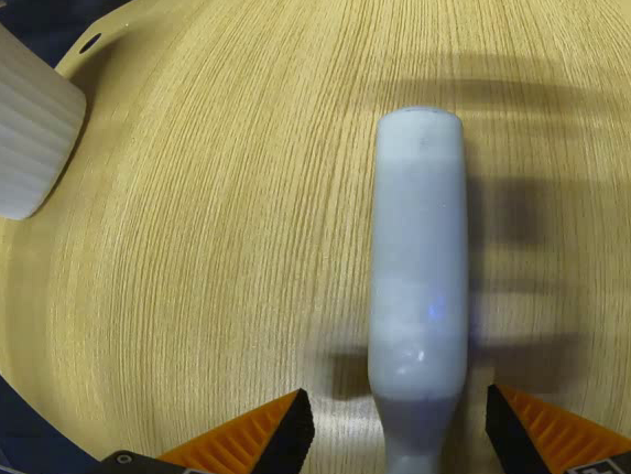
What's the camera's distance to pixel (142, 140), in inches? Approximately 9.7 in.
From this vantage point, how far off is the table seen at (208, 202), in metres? Maybe 0.204 m.
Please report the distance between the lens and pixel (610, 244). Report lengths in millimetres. 121 mm from the camera.
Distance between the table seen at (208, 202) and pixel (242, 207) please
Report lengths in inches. Approximately 1.0 in.
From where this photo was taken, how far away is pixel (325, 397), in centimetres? The camera is 15.3 cm from pixel (325, 397).
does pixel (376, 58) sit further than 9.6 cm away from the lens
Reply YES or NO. YES
